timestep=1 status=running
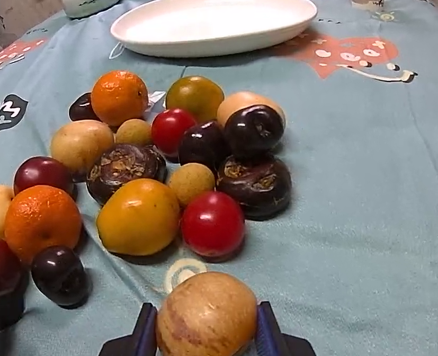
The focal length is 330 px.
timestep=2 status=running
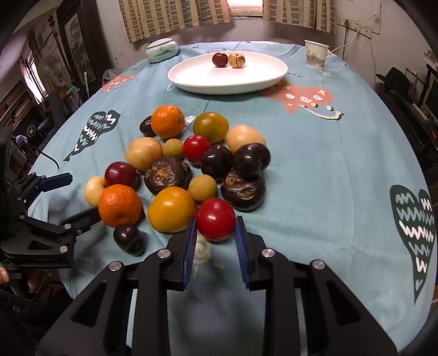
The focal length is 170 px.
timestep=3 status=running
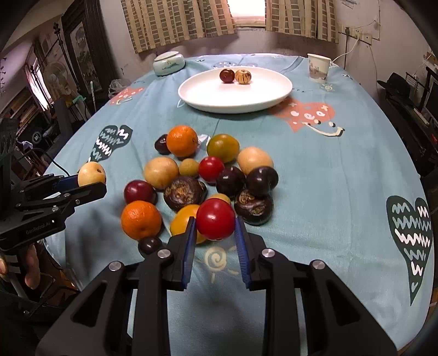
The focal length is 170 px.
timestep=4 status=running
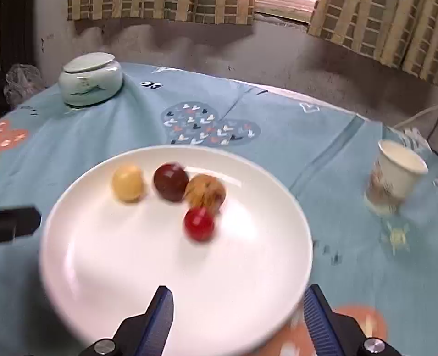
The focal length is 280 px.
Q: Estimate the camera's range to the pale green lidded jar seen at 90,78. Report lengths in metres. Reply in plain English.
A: The z-distance from the camera to the pale green lidded jar seen at 90,78 is 0.477 metres.
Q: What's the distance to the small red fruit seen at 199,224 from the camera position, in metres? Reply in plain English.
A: The depth at the small red fruit seen at 199,224 is 0.261 metres.
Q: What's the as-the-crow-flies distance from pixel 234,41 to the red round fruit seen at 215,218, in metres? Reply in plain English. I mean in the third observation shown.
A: The real-world distance between pixel 234,41 and the red round fruit seen at 215,218 is approximately 1.274 metres.
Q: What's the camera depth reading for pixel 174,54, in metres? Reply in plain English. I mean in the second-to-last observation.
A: The depth at pixel 174,54 is 0.529 metres.
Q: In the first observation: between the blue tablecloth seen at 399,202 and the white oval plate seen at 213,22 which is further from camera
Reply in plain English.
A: Of the blue tablecloth seen at 399,202 and the white oval plate seen at 213,22, the one with the larger depth is the white oval plate.
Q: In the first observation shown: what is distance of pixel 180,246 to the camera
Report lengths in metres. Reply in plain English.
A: Along the camera's viewing axis, pixel 180,246 is 0.164 metres out.
